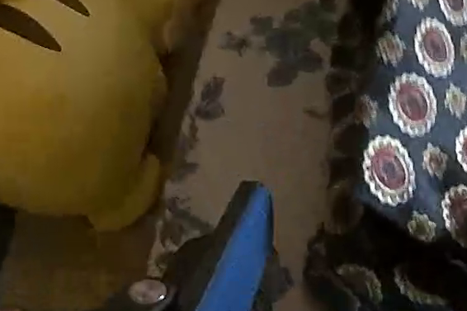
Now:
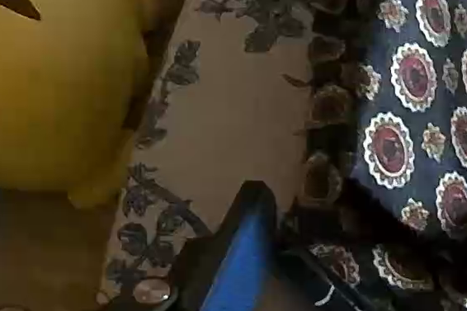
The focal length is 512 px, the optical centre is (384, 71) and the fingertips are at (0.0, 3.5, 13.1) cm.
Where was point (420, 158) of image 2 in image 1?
[421, 176]
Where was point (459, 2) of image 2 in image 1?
[464, 33]
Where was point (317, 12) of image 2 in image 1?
[334, 46]
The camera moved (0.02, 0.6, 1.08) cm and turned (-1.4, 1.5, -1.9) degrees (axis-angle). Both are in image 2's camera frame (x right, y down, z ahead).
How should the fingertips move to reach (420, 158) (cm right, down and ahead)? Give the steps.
Same point in image 1: (421, 176)
Lens distortion: too large to triangulate
Depth ≈ 11.8 cm
Right of the camera = (x - centre x) × depth / focal length = (420 - 384) × 11.8 / 512 = 0.8 cm
Down from the camera = (y - centre y) × depth / focal length = (158 - 71) × 11.8 / 512 = 2.0 cm
Offset = (right, down, depth) - fingertips = (0.8, 2.0, 11.8) - (0.0, 3.5, 13.1) = (0.8, -1.5, -1.3) cm
Between the fingers? maybe
